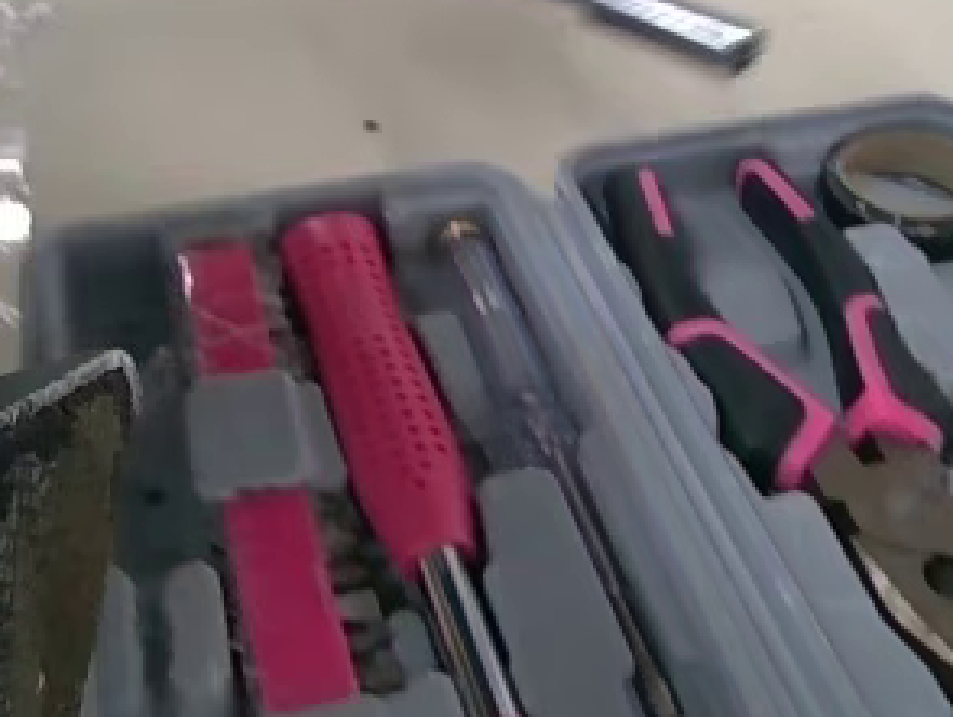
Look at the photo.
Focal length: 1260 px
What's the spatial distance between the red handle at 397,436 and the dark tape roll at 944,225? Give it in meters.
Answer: 0.146 meters
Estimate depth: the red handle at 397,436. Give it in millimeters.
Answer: 248 millimeters
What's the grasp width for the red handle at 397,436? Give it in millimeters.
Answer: 22 millimeters
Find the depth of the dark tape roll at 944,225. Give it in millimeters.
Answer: 300 millimeters
